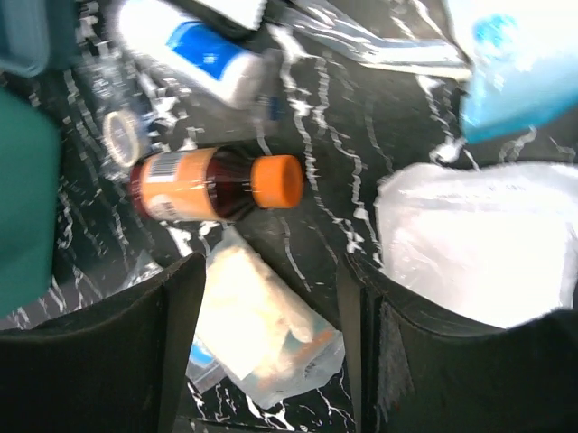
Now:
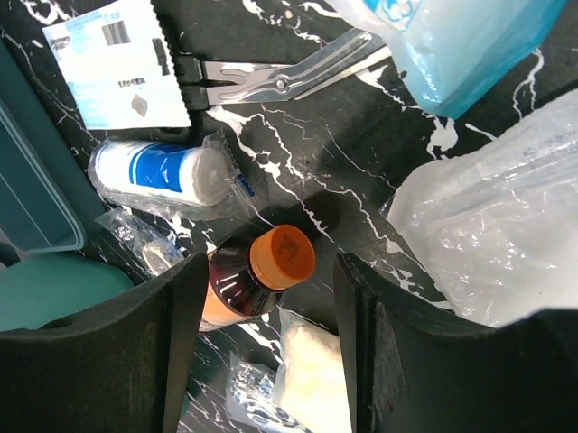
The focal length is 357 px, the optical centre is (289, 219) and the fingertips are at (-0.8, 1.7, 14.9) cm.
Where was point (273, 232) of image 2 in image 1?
[285, 158]
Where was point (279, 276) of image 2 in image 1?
[275, 195]
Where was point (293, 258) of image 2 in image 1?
[289, 187]
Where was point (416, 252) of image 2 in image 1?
[383, 226]
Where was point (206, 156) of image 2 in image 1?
[261, 65]
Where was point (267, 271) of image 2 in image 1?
[265, 188]
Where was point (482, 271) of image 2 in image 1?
[423, 256]
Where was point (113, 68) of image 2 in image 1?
out of view
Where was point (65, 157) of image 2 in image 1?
out of view
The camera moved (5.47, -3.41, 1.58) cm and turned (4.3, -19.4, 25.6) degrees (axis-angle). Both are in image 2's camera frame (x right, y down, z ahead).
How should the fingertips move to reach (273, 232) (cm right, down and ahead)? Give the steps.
In image 1: (285, 158)
Lens distortion: small
Corrected for the turn = (285, 158) rotated by (-4.3, 19.4, -25.6) degrees = (384, 163)
Disparity in x = 384 - 273 = 111 px
Pixels from centre = 384 - 289 = 95 px
Depth = (focal length × move right - pixels from centre × move ahead) / disparity = (357 × 5.47 - 95 × 1.58) / 111 = (1952.79 - 150.1) / 111 = 1802.69 / 111 = 16.2 cm
Right of the camera = (x - centre x) × depth / focal length = (273 - 289) × 16.2 / 357 = -0.7 cm
Down from the camera = (y - centre y) × depth / focal length = (232 - 219) × 16.2 / 357 = 0.6 cm
Offset = (right, down, depth) - fingertips = (-0.7, 0.6, 16.2) - (-0.8, 1.7, 14.9) = (0.1, -1.1, 1.3) cm
Between the fingers? no
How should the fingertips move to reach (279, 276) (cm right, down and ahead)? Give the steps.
In image 1: (275, 195)
Lens distortion: small
Corrected for the turn = (275, 195) rotated by (-4.3, 19.4, -25.6) degrees = (391, 202)
Disparity in x = 391 - 279 = 112 px
Pixels from centre = 391 - 289 = 102 px
Depth = (focal length × move right - pixels from centre × move ahead) / disparity = (357 × 5.47 - 102 × 1.58) / 112 = (1952.79 - 161.16) / 112 = 1791.63 / 112 = 16.0 cm
Right of the camera = (x - centre x) × depth / focal length = (279 - 289) × 16.0 / 357 = -0.4 cm
Down from the camera = (y - centre y) × depth / focal length = (276 - 219) × 16.0 / 357 = 2.6 cm
Offset = (right, down, depth) - fingertips = (-0.4, 2.6, 16.0) - (-0.8, 1.7, 14.9) = (0.4, 0.9, 1.1) cm
Between the fingers? maybe
